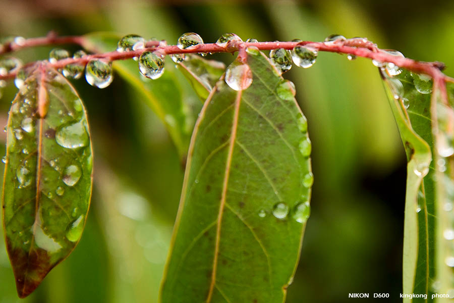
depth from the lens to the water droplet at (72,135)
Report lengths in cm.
8.1
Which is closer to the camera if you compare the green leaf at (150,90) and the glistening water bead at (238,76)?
glistening water bead
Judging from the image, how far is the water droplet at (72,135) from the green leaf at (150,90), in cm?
2.6
